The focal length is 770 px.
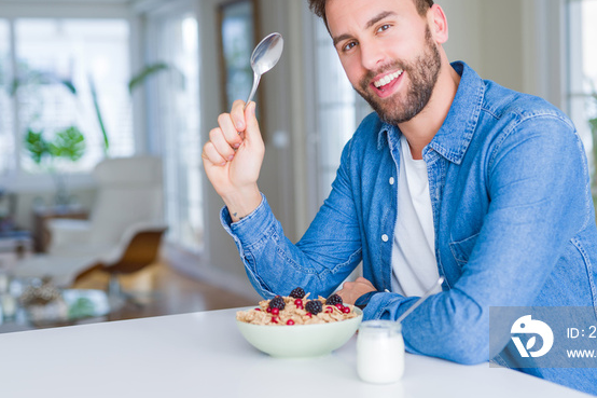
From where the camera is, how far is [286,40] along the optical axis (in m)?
4.82

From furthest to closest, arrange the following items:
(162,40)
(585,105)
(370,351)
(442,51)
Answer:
(162,40)
(585,105)
(442,51)
(370,351)

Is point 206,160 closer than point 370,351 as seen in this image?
No

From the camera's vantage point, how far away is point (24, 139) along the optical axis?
7.44m

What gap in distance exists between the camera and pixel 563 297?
126 centimetres

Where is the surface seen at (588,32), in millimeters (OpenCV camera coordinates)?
(1144, -654, 2976)

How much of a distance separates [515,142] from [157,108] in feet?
21.6

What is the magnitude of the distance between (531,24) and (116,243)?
3.64m

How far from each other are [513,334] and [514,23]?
235 cm

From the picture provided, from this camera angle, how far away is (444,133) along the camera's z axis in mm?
1351

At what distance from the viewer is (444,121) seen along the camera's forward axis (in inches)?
54.2

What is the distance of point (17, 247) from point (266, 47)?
17.0 feet

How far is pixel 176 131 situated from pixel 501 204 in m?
6.15

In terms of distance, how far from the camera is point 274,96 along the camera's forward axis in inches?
202

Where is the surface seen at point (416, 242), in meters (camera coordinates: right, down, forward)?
(0.22, 0.08, 1.45)

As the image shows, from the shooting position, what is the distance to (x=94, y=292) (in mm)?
4321

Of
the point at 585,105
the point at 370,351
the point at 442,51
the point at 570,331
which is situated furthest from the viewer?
the point at 585,105

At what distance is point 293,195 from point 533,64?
2115mm

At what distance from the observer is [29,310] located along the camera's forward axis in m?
3.87

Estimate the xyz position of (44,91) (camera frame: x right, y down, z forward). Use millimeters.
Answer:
(-2453, -1043, 7458)

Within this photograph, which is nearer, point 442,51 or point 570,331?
point 570,331

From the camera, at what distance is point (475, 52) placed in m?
3.44

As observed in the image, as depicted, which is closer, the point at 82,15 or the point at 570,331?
the point at 570,331
